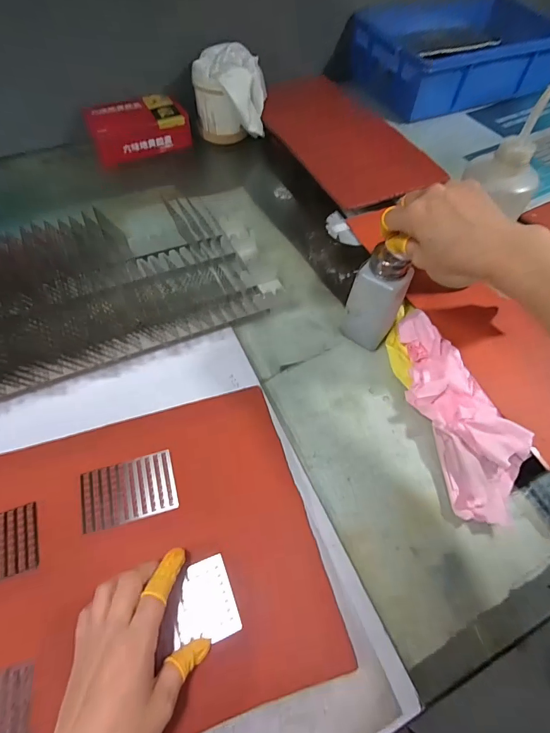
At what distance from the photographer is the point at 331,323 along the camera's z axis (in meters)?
0.496

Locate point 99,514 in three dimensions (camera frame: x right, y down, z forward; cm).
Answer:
(-16.3, 13.7, 34.7)

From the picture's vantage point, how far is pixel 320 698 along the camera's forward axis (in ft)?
0.944

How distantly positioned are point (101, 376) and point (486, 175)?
465 mm

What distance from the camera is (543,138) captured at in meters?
0.688

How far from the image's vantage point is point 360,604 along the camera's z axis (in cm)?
32.2

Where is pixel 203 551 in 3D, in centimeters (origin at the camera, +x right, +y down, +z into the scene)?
(-6.4, 16.5, 33.4)

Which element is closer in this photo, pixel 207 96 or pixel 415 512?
pixel 415 512

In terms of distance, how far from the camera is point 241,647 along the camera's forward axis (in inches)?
11.77

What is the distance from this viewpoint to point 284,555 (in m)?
0.334

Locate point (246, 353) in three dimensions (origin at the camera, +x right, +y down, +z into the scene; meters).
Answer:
(-0.036, -0.016, 0.463)

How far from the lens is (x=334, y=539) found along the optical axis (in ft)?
1.147

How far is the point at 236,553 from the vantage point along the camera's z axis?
332 millimetres

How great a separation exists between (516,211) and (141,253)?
430 mm

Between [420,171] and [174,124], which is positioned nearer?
[420,171]

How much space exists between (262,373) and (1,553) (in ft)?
0.980

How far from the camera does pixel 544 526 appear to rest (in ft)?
1.214

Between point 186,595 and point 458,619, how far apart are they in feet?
0.772

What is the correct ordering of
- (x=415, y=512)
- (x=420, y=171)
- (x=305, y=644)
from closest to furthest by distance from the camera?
1. (x=305, y=644)
2. (x=415, y=512)
3. (x=420, y=171)

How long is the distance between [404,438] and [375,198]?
1.276ft

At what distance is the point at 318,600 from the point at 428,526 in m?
0.128

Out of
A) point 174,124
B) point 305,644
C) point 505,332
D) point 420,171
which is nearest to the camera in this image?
point 305,644

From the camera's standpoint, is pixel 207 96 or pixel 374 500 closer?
pixel 374 500
